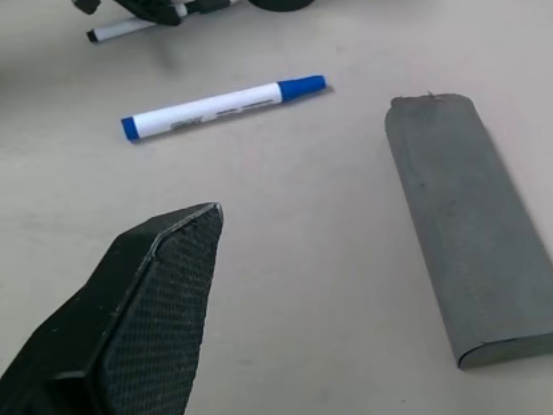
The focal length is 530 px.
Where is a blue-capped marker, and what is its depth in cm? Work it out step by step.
Position in the image: (164, 120)
Edge pixels: (124, 130), (324, 80)
Size in the image = sqrt((324 - 124)**2 + (130 - 80)**2) = 206 px
Real size ~ 12.6 cm
Depth = focal length * real size / size in the image = 530 * 12.6 / 206 = 32.4 cm
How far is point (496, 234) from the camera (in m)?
0.257
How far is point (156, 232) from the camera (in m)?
0.079
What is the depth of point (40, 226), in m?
0.276
